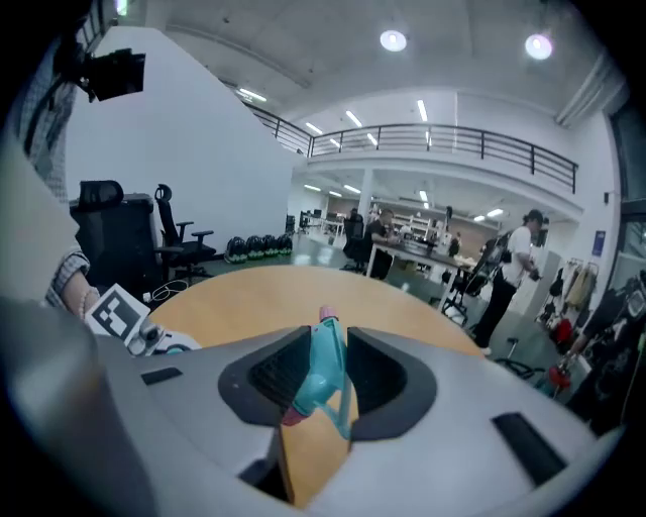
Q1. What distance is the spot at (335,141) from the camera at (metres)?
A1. 4.131

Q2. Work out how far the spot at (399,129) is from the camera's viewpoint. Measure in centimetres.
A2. 302.2

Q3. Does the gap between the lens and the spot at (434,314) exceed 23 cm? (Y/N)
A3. Y.

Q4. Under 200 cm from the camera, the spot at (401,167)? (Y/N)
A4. N.

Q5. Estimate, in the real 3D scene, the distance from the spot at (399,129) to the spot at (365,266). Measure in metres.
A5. 3.591

